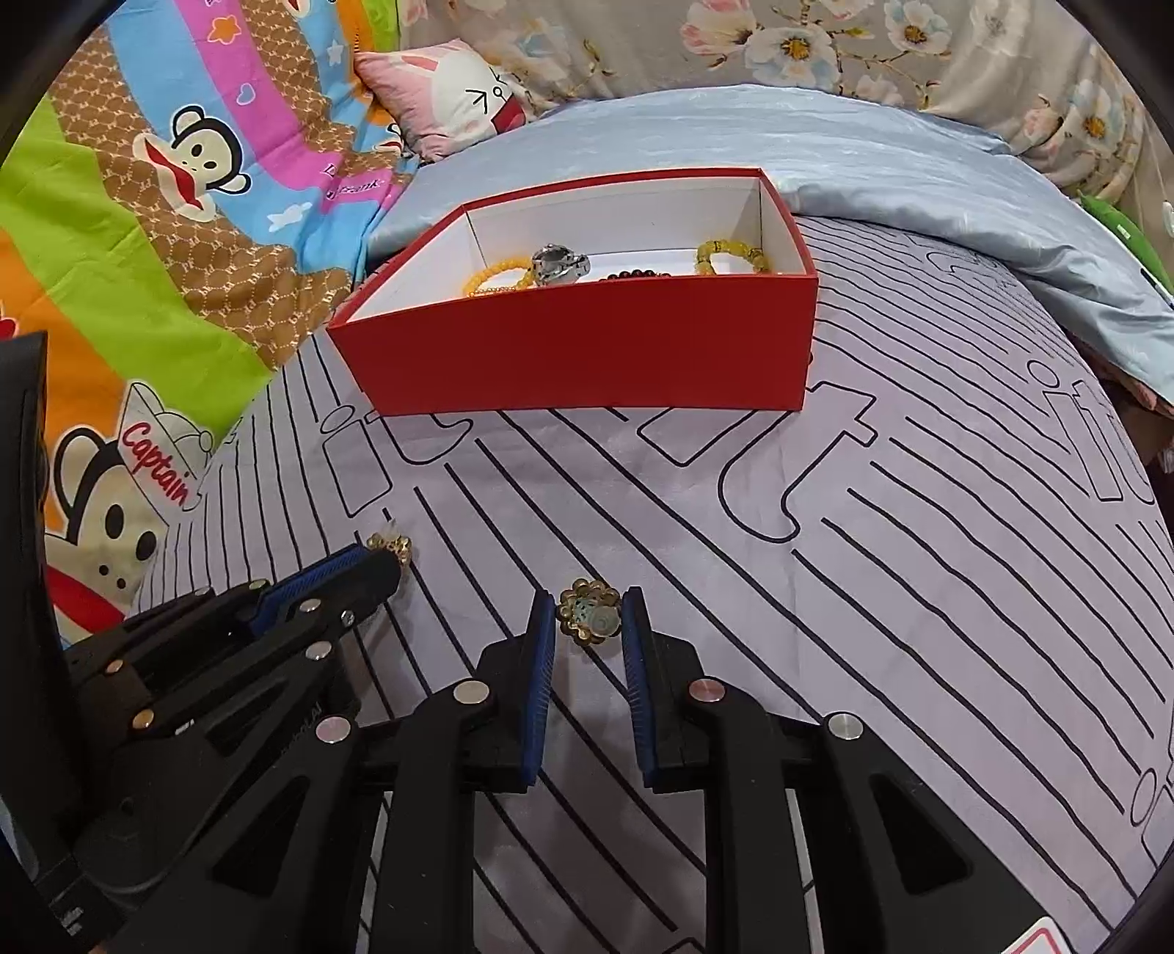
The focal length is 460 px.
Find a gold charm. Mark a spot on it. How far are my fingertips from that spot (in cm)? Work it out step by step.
Where the fingertips would meet: at (593, 620), depth ≈ 12.9 cm
Gold charm: at (588, 607), depth ≈ 12.3 cm
Ahead = object depth - fingertip depth = 12.3 - 12.9 = -0.6 cm
Right of the fingertips ≈ -0.1 cm
Down from the fingertips ≈ -0.5 cm
Straight-line distance = sqrt(ahead^2 + right^2 + down^2) = sqrt((-0.6)^2 + (-0.1)^2 + (-0.5)^2) = 0.8 cm
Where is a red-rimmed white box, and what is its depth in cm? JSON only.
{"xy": [687, 339], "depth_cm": 16.7}
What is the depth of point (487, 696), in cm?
7.5
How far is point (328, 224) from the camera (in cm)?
43.8
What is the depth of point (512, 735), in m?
0.069
